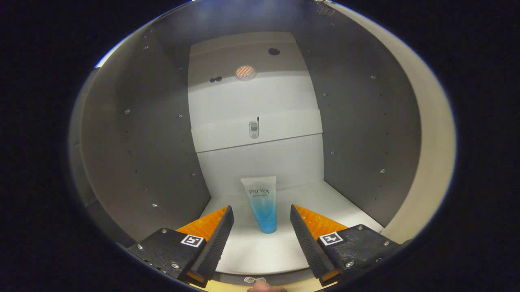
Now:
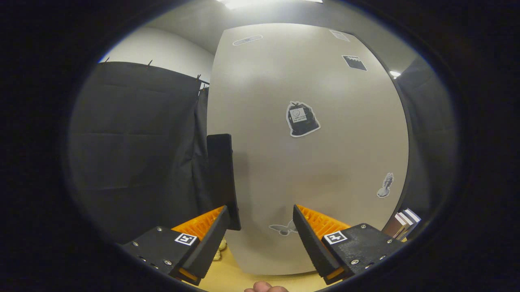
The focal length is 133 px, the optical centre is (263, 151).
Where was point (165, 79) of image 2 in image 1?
out of view
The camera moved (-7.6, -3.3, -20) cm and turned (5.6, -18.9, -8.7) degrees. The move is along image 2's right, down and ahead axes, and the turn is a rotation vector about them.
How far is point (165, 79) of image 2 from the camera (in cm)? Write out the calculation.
In image 1: out of view, so can't triangulate
Depth by eye ≈ 72.3 cm
